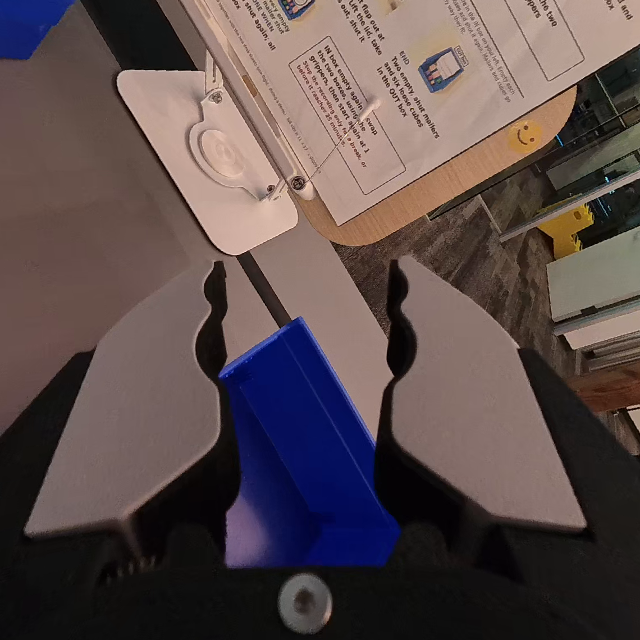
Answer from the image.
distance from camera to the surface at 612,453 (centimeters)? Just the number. 7.4
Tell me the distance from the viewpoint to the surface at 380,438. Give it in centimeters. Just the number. 7.8
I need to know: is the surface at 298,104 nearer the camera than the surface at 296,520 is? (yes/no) Yes.
